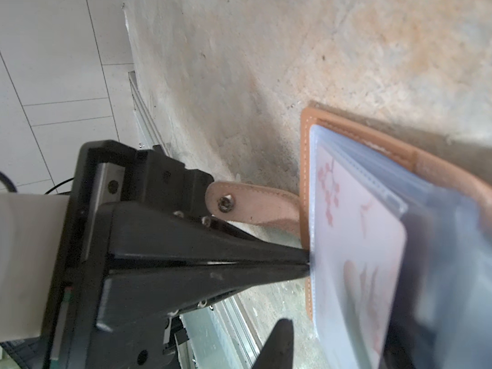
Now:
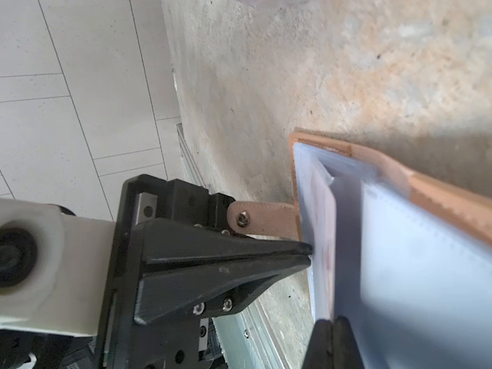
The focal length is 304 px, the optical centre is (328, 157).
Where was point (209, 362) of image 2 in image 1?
[172, 351]
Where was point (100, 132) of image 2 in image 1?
[31, 73]
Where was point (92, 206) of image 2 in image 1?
[23, 161]
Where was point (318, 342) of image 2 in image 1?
moved
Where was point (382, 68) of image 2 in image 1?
out of view
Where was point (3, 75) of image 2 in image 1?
out of view
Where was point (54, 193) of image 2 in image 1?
out of view
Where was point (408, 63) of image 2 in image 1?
out of view
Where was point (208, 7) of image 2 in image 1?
out of view
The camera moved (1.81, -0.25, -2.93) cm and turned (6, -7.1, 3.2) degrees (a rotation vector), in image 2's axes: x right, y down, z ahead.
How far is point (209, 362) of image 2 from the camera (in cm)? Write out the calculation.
Same point in image 1: (172, 351)
Lens distortion: small, but non-square pixels can throw off triangulation
Estimated depth ≈ 19.8 cm
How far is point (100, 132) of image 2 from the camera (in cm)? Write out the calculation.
Same point in image 1: (31, 73)
Lens distortion: small
With the camera's turn undone = (31, 73) rotated by (-6, 7.1, -3.2) degrees = (99, 127)
Shift in y = 127 − 132 = -5 px, too small to triangulate
Estimated depth ≈ 60.7 cm
